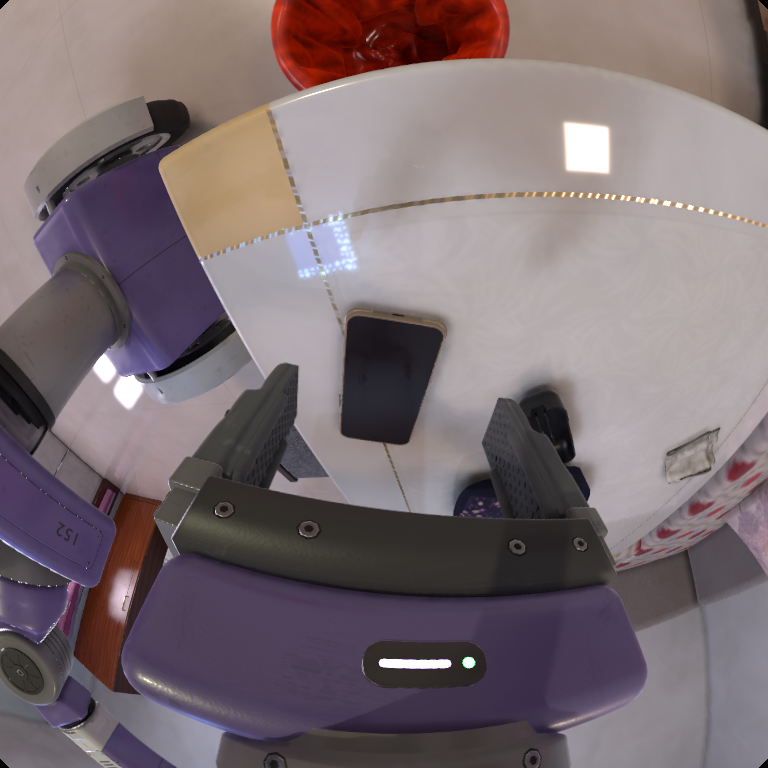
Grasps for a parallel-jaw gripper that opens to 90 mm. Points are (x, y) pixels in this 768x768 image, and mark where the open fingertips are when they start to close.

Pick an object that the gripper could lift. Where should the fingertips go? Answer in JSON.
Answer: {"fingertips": [[336, 378], [431, 392]]}

